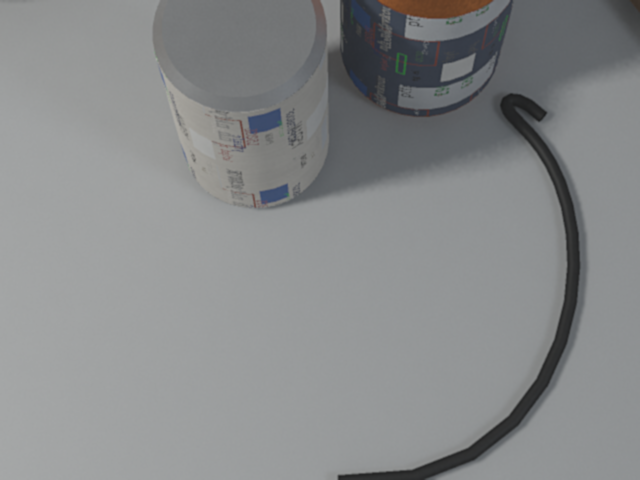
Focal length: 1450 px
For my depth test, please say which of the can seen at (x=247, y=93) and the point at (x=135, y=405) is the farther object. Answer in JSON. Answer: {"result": "point at (x=135, y=405)"}
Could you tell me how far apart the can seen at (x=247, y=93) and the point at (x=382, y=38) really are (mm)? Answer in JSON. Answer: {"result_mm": 82}
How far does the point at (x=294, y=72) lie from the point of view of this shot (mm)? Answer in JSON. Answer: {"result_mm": 538}
